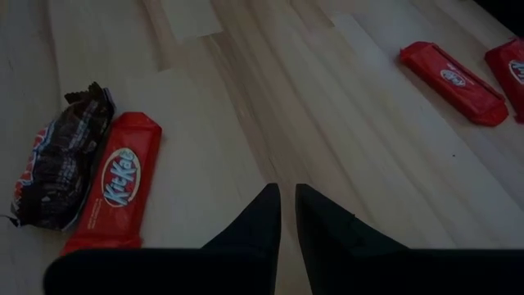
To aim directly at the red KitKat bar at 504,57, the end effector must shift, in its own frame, up.
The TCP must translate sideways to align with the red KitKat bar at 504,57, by 18.8 cm right.
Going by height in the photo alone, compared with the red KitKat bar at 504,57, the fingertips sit lower.
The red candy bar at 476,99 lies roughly 18.1 cm from the fingertips.
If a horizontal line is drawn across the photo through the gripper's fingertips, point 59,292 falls below it.
